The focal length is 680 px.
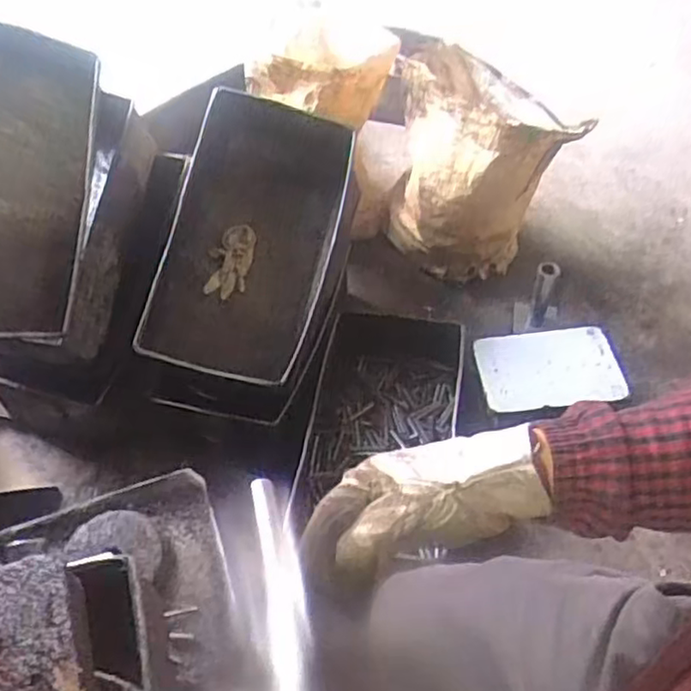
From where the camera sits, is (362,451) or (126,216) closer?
(362,451)

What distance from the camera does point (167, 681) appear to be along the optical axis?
0.897m

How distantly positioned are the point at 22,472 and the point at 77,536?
668 millimetres

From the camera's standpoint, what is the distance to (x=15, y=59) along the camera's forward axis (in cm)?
141.5

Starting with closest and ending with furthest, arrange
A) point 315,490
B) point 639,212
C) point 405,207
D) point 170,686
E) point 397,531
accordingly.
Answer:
point 397,531 < point 170,686 < point 315,490 < point 405,207 < point 639,212

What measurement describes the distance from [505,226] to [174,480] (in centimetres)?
112.7

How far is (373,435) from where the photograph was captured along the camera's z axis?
1.571m

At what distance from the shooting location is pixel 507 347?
1.588m

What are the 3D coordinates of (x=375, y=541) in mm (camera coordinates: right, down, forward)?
(19, 125, 434)

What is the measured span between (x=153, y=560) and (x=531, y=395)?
0.894m

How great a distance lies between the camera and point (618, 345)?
182.4 centimetres

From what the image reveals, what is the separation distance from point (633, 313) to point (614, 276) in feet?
0.476

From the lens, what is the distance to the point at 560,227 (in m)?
2.101

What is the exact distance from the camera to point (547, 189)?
2180 mm

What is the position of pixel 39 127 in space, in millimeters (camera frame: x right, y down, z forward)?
(-702, -500, 1561)

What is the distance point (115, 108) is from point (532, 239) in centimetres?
121.7

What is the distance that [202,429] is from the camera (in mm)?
1591

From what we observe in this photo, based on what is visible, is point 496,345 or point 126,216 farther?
point 126,216

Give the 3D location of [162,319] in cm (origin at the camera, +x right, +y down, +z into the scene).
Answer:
(-42.0, -6.0, 156.3)

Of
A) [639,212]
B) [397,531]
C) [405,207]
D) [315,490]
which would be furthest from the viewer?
[639,212]

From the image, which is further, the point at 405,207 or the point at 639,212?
the point at 639,212

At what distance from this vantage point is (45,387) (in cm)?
155.5

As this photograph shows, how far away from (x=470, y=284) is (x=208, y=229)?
0.758m
